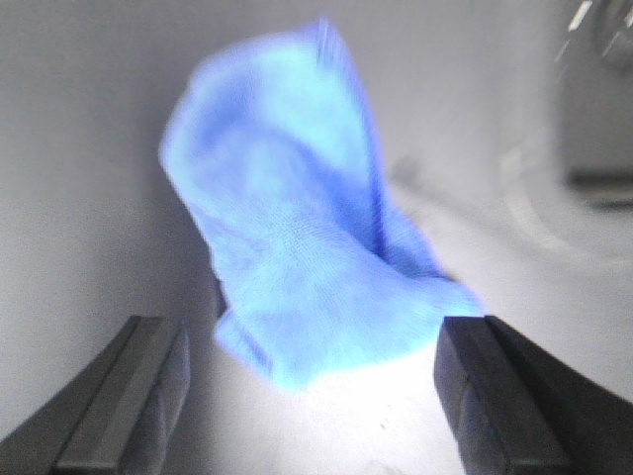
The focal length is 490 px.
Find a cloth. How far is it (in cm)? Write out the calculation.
Position in the image: (298, 238)
Opposite edges: (210, 58), (371, 363)
Size in pixels = sqrt((371 - 210)**2 + (363 - 58)**2) = 345 px
Actual size ~ 16.0 cm
Depth = focal length * actual size / size in pixels = 490 * 16.0 / 345 = 22.7 cm
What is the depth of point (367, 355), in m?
0.23
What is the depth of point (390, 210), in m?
0.23
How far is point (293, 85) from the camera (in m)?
0.22
